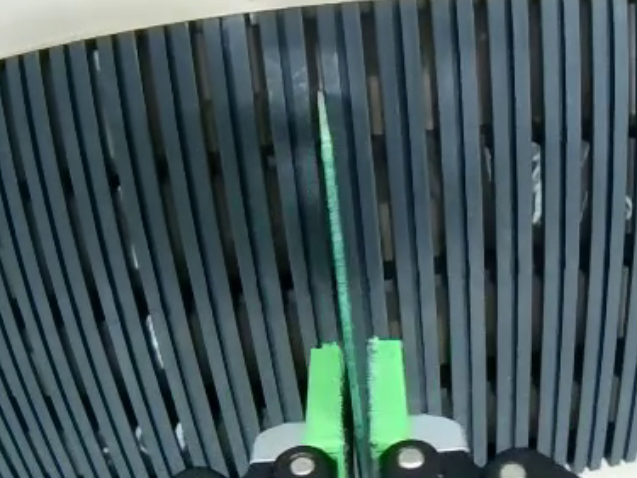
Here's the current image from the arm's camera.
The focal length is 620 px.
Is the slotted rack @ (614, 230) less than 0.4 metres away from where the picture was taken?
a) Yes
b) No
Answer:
a) Yes
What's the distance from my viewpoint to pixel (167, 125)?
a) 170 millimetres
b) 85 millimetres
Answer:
a) 170 millimetres
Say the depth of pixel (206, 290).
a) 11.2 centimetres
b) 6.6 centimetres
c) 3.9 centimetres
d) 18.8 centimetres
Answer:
d) 18.8 centimetres
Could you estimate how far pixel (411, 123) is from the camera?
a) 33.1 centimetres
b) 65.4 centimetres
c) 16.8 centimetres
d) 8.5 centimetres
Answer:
c) 16.8 centimetres
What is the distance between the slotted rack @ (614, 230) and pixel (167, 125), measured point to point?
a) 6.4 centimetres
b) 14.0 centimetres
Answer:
b) 14.0 centimetres
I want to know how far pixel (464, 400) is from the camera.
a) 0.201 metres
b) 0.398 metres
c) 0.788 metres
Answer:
a) 0.201 metres
